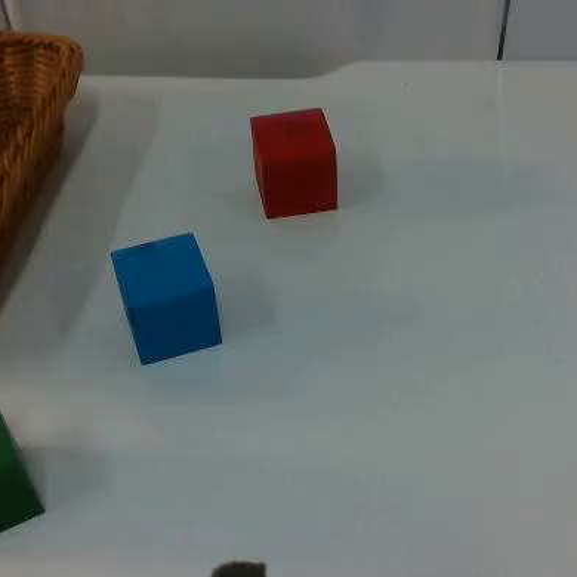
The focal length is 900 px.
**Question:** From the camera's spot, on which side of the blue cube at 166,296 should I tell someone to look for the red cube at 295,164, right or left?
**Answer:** Right.

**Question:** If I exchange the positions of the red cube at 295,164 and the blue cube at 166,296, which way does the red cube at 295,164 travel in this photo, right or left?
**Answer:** Left.

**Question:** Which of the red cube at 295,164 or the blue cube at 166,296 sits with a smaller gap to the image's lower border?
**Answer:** The blue cube.

